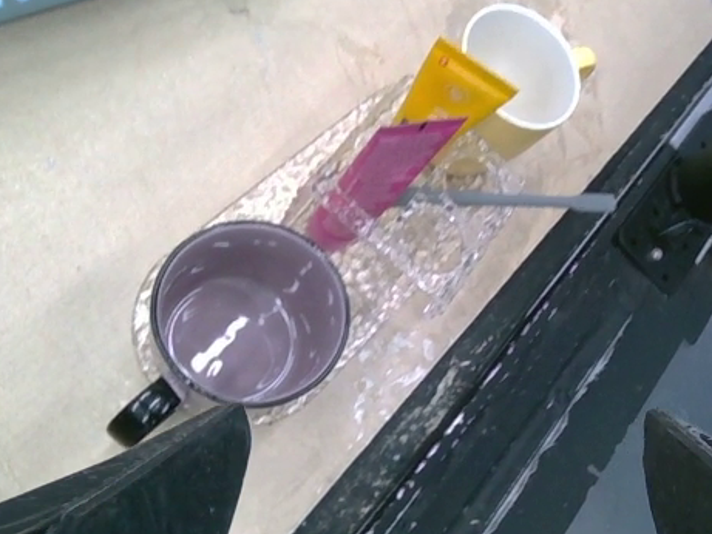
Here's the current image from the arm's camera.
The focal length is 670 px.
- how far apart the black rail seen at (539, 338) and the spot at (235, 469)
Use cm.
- 36.0cm
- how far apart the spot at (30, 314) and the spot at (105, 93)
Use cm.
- 13.5cm
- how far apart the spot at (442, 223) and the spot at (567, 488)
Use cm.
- 21.3cm
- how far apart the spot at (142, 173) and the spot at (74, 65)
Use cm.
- 7.2cm
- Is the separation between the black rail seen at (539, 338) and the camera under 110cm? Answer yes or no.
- yes
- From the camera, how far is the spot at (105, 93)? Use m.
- 0.423m
